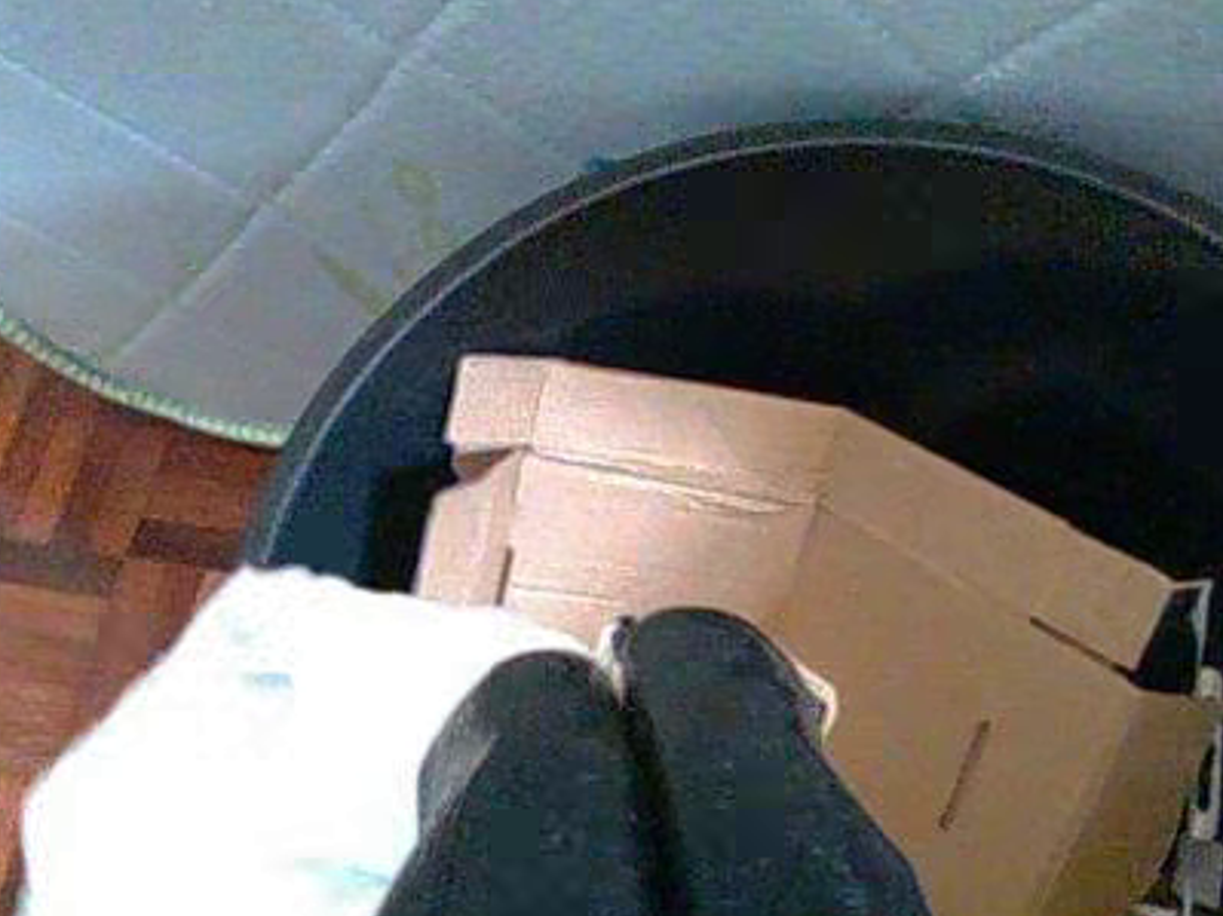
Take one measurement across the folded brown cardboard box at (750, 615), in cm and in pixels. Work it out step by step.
Real span ≈ 22.9 cm
Opposite edges: (454, 469), (1174, 825)
Apparent span = √((1174 − 454)² + (825 − 469)²) = 803 px
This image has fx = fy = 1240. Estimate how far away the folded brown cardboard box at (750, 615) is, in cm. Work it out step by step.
Depth = focal length × real span / apparent span = 1240 × 22.9 / 803 = 35.4 cm
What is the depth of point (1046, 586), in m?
0.337
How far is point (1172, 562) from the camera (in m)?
0.347
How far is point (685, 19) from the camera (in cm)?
31.1
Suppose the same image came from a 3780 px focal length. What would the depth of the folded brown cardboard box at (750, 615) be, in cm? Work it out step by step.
Depth = focal length × real span / apparent span = 3780 × 22.9 / 803 = 107.8 cm
